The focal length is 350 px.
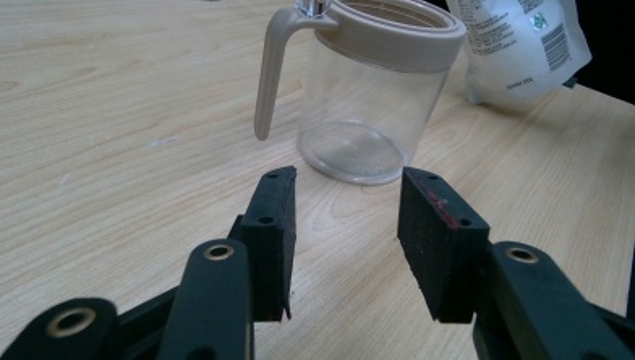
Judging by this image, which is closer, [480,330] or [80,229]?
[480,330]

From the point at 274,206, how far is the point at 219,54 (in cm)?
28.9

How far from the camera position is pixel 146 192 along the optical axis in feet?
0.596

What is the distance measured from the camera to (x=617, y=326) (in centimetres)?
6.0

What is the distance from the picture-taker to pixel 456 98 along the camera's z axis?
0.345 meters

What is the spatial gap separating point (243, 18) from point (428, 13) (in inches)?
11.23

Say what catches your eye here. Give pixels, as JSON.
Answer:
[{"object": "clear jar", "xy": [368, 96]}]

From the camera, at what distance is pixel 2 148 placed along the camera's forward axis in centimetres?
18.7

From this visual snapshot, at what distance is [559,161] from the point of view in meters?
0.284

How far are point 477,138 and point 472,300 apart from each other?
9.51 inches

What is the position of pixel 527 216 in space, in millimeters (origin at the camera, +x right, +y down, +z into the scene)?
(132, 23, 221)

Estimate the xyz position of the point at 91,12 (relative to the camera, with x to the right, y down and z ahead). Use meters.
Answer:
(-0.231, -0.172, 0.354)

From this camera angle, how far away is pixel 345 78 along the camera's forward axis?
0.179m

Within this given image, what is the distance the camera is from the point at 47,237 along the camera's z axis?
0.497ft

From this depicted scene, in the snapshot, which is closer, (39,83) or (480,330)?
(480,330)

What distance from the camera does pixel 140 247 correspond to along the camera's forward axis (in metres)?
0.156

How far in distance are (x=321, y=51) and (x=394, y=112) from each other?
0.050m

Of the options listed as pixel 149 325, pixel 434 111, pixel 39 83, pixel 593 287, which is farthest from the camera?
pixel 434 111
